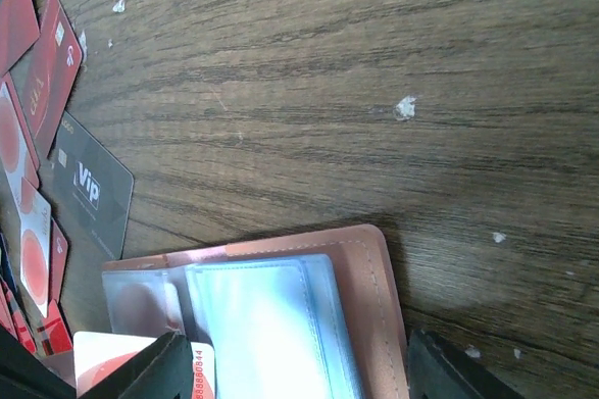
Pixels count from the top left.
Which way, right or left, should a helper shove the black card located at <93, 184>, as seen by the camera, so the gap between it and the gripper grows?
left
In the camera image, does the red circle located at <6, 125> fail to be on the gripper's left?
no
